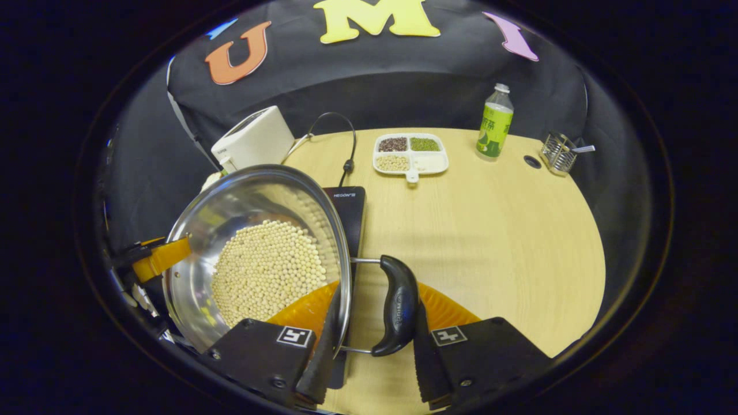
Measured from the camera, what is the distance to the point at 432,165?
351 millimetres

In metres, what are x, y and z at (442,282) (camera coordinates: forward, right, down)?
(0.226, 0.101, 0.113)

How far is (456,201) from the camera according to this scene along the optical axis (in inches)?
12.02

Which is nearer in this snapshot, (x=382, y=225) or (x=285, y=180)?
(x=285, y=180)

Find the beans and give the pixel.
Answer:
(265,268)

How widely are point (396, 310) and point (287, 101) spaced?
67.6 cm

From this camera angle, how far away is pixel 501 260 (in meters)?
0.224

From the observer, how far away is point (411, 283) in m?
0.112

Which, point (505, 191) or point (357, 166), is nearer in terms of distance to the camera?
point (505, 191)

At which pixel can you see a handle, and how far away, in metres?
(396, 305), 0.099 metres

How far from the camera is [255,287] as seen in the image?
172 mm

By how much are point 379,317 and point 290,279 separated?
0.422 ft

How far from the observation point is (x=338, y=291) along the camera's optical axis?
113mm

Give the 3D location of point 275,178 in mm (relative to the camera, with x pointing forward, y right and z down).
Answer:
(185, -107, -42)

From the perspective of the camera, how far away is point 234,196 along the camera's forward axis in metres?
0.200

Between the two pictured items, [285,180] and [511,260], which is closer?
[285,180]

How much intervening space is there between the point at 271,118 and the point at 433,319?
54.7 cm

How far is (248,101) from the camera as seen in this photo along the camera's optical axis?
1.406 feet

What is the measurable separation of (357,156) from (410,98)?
0.294 meters
